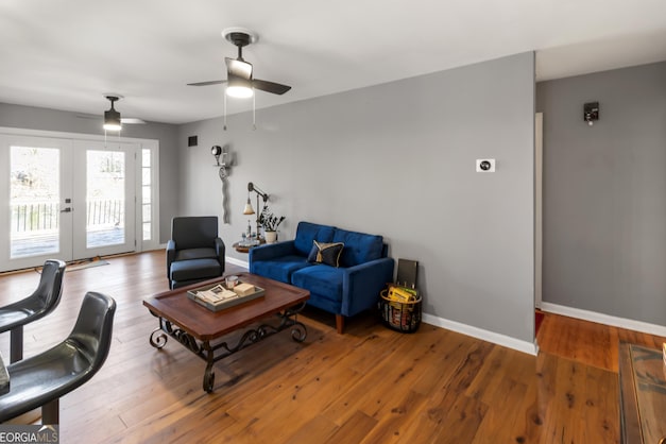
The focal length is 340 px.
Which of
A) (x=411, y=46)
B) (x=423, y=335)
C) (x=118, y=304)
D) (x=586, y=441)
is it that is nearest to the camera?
(x=586, y=441)

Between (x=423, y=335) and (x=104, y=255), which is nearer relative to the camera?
(x=423, y=335)

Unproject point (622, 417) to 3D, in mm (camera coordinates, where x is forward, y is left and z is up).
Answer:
(1124, -943, -637)

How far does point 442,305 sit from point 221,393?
2.16 meters

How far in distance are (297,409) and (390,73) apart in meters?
3.02

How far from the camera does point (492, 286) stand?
3095 millimetres

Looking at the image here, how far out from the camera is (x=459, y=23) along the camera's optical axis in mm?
2349

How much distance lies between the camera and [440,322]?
134 inches

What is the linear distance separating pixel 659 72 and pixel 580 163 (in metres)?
0.93

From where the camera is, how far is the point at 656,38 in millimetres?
2569

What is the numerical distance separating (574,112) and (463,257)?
1.86 metres

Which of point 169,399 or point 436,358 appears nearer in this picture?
point 169,399

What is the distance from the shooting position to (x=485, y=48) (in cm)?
276

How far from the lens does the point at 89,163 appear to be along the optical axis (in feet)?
18.9

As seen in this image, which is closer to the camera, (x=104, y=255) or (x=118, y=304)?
(x=118, y=304)

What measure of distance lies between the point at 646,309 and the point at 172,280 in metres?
4.72

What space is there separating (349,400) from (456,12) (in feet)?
8.54

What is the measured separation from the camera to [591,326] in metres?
3.38

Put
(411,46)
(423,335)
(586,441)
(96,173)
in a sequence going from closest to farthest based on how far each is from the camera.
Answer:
(586,441) < (411,46) < (423,335) < (96,173)

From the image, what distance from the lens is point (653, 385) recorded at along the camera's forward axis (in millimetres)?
1252

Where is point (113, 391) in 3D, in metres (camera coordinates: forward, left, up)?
(2.30, 1.47, -1.14)

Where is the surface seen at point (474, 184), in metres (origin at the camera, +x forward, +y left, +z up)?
(3.14, -1.29, 0.35)

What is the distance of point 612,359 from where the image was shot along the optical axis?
2.76 metres
